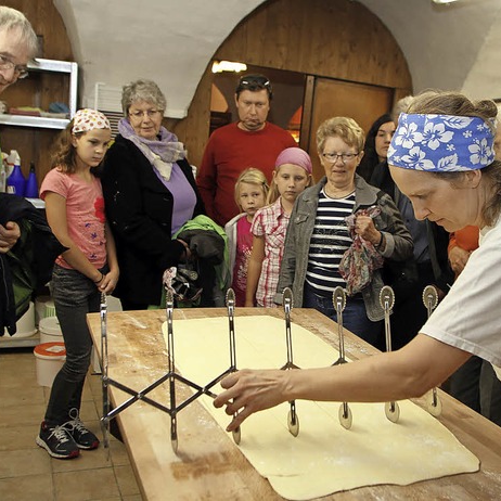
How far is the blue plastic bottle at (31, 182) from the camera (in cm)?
403.5
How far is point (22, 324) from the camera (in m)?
4.074
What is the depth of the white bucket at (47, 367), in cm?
336.5
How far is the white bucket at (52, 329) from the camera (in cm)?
368.8
